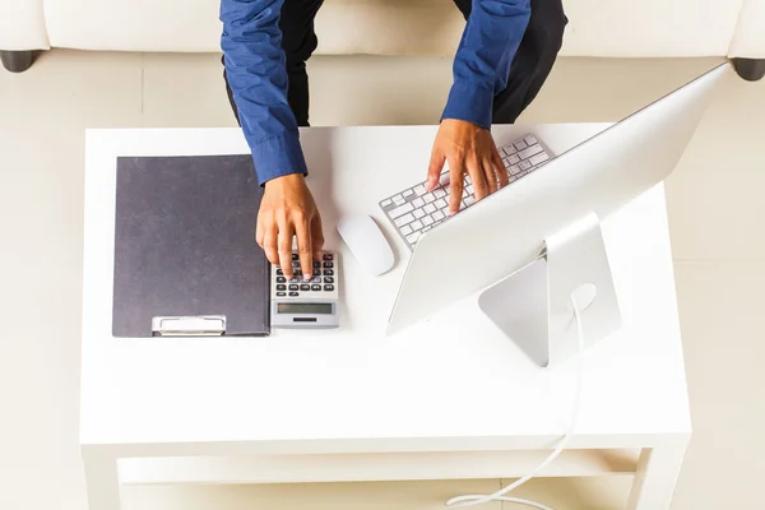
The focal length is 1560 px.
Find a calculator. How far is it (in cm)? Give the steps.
Pixel: (306, 295)
Edge pixels: (274, 327), (338, 259)
Apparent span = sqrt((338 - 274)**2 + (327 - 259)**2) = 93 px
Real span ~ 14.8 cm
Distance from the camera = focal length * real span / apparent span = 1560 * 14.8 / 93 = 248.3 cm
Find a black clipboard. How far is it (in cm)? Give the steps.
Pixel: (189, 246)
Edge pixels: (177, 157), (199, 334)
Apparent span = sqrt((199 - 177)**2 + (334 - 157)**2) = 178 px
Real span ~ 28.9 cm
Distance from the camera = focal length * real span / apparent span = 1560 * 28.9 / 178 = 253.3 cm
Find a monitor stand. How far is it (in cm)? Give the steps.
Pixel: (551, 293)
Edge pixels: (517, 343), (603, 242)
Apparent span = sqrt((603 - 517)**2 + (343 - 242)**2) = 133 px
Real span ~ 20.7 cm
Distance from the camera = focal length * real span / apparent span = 1560 * 20.7 / 133 = 242.8 cm
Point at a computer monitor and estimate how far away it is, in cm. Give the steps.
Pixel: (551, 232)
Edge pixels: (388, 332), (727, 72)
Apparent span = sqrt((727 - 388)**2 + (332 - 72)**2) = 427 px
Real span ~ 62.2 cm
Distance from the camera = focal length * real span / apparent span = 1560 * 62.2 / 427 = 227.2 cm
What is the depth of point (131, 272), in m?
2.50
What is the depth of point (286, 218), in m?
2.49
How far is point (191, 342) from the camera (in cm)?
247.0
